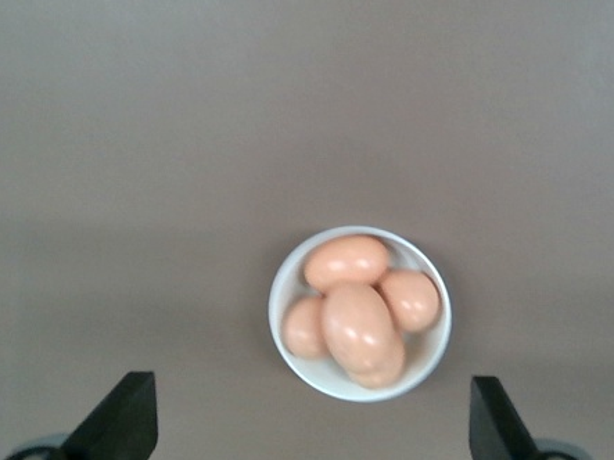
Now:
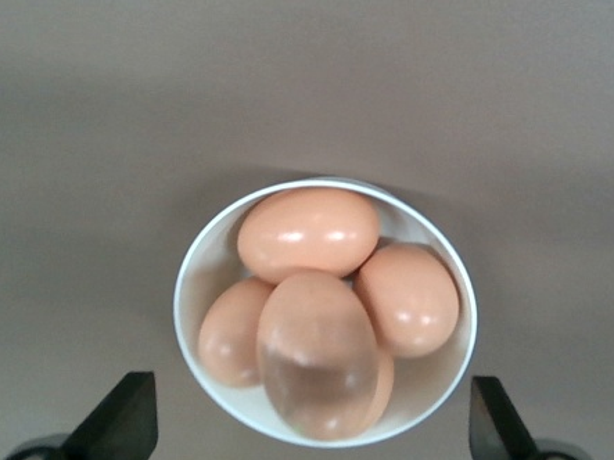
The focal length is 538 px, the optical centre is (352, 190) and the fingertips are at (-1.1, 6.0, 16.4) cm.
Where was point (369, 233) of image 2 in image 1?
[382, 260]
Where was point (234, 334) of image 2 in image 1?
[306, 325]
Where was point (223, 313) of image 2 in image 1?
[298, 314]
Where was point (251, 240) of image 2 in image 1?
[312, 268]
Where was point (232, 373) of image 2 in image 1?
[307, 349]
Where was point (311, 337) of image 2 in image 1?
[354, 316]
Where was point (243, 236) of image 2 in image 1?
[307, 266]
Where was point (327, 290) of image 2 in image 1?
[362, 292]
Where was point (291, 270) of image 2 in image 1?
[338, 284]
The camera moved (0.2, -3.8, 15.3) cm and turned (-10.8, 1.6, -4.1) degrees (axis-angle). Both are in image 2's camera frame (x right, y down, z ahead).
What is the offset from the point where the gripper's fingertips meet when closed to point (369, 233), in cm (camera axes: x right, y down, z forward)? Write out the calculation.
Same point in image 1: (382, 260)
Lens distortion: small
Corrected for the turn = (382, 260) rotated by (10.8, -1.6, 4.1) degrees = (365, 160)
Parallax in y = 160 - 233 = -73 px
Pixels from centre = 160 - 190 = -30 px
Depth = (focal length × move down - pixels from centre × move ahead) / parallax = (538 × (-3.8) - (-30) × 15.3) / (-73) = (-2044.4 - (-459)) / (-73) = -1585.4 / (-73) = 21.7 cm
Right of the camera = (x - centre x) × depth / focal length = (369 - 352) × 21.7 / 538 = 0.7 cm
Down from the camera = (y - centre y) × depth / focal length = (233 - 190) × 21.7 / 538 = 1.7 cm
Offset = (right, down, depth) - fingertips = (0.7, 1.7, 21.7) - (-1.1, 6.0, 16.4) = (1.8, -4.3, 5.3) cm
Is that point where the fingertips would close? no
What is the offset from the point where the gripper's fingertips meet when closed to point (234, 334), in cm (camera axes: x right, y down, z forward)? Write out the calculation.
Same point in image 1: (306, 325)
Lens distortion: small
Corrected for the turn = (306, 325) rotated by (10.8, -1.6, 4.1) degrees = (287, 217)
Parallax in y = 217 - 334 = -117 px
Pixels from centre = 217 - 190 = 27 px
Depth = (focal length × move down - pixels from centre × move ahead) / parallax = (538 × (-3.8) - 27 × 15.3) / (-117) = (-2044.4 - 413.1) / (-117) = -2457.5 / (-117) = 21.0 cm
Right of the camera = (x - centre x) × depth / focal length = (234 - 352) × 21.0 / 538 = -4.6 cm
Down from the camera = (y - centre y) × depth / focal length = (334 - 190) × 21.0 / 538 = 5.6 cm
Offset = (right, down, depth) - fingertips = (-4.6, 5.6, 21.0) - (-1.1, 6.0, 16.4) = (-3.5, -0.4, 4.6) cm
Is that point where the fingertips would close? no
